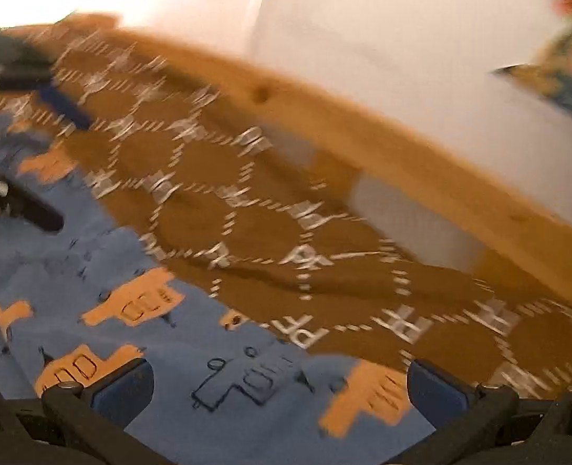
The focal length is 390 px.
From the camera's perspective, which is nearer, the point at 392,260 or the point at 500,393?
the point at 500,393

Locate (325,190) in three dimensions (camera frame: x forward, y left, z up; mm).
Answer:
(385, -39, 41)

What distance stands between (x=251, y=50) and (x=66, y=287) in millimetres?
365

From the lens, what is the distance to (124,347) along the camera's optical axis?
0.222 metres

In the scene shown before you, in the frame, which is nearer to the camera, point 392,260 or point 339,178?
point 392,260

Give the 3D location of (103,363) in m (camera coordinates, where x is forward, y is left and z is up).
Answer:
(0.209, 0.110, -0.077)

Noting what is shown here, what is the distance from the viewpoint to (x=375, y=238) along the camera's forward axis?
350 millimetres

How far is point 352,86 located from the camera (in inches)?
16.16

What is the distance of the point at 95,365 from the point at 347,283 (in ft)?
0.625

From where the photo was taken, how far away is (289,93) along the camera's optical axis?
0.387 metres

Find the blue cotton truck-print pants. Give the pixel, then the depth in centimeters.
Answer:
(29, 283), 24.6 centimeters

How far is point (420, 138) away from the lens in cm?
32.6

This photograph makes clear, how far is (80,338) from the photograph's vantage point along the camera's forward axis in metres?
0.218

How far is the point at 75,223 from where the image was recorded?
0.331m

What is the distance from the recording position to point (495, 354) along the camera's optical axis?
0.238 metres

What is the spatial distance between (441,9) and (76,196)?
0.409m

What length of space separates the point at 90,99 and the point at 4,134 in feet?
0.376

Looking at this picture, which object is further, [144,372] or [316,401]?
[316,401]
